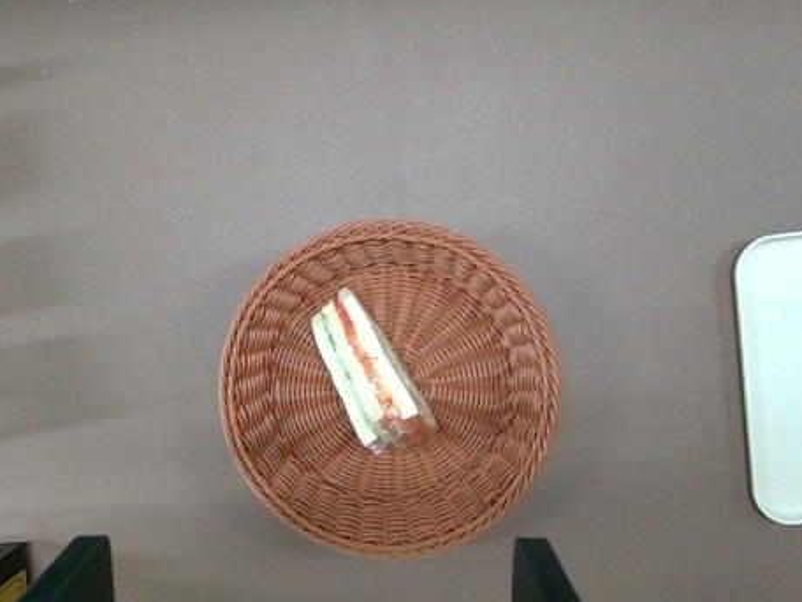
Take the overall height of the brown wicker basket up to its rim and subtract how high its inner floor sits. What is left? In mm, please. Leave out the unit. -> 44
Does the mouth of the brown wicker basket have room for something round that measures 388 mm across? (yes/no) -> No
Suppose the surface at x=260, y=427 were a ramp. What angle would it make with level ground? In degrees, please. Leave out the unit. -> 52
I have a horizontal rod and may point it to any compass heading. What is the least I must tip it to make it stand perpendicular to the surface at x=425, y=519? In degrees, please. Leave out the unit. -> 42
